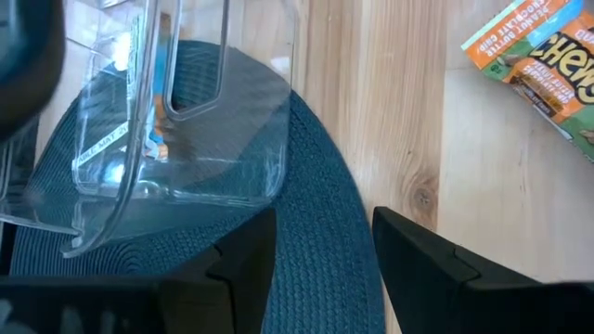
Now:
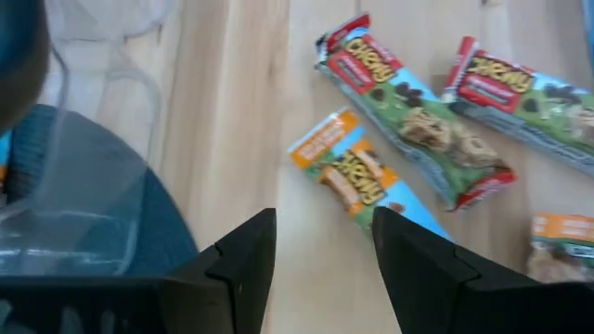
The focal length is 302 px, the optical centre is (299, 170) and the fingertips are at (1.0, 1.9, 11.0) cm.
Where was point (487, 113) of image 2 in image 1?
out of view
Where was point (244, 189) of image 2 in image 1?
[400, 102]
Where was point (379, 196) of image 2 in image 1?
out of view
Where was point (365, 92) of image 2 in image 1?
out of view
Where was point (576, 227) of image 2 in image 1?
out of view
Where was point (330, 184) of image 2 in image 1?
[527, 81]
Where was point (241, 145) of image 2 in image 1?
[395, 52]
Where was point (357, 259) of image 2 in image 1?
[561, 178]
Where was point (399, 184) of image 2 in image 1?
out of view
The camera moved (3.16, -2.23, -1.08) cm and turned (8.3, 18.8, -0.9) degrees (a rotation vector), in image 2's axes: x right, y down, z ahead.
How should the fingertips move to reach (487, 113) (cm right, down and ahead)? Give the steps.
Match in image 1: out of view, so can't triangulate
Estimated depth ≈ 15.8 cm
Right of the camera ≈ 10.0 cm
Down from the camera ≈ -3.0 cm
Offset = (right, down, depth) − fingertips = (10.0, -3.0, 15.8) − (1.0, 1.9, 11.0) = (9.0, -4.9, 4.8) cm
Would the fingertips close on that exact spot? no
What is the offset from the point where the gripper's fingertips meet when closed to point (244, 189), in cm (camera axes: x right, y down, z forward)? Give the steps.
Match in image 1: (400, 102)
Lens distortion: small
With the camera's turn undone = (400, 102) rotated by (-8.3, -18.8, 0.9) degrees = (297, 150)
Shift in x = 297 − 244 = 53 px
Pixels from centre = 297 − 299 = -2 px
Depth = (focal length × move right − pixels from centre × move ahead) / shift = (302 × 3.16 − (-2) × (-1.08)) / 53 = (954.32 − 2.16) / 53 = 952.16 / 53 = 18.0 cm
Right of the camera = (x − centre x) × depth / focal length = (244 − 299) × 18.0 / 302 = -3.3 cm
Down from the camera = (y − centre y) × depth / focal length = (189 − 170) × 18.0 / 302 = 1.1 cm
Offset = (right, down, depth) − fingertips = (-3.3, 1.1, 18.0) − (1.0, 1.9, 11.0) = (-4.3, -0.8, 7.0) cm
Would the fingertips close on that exact spot? no
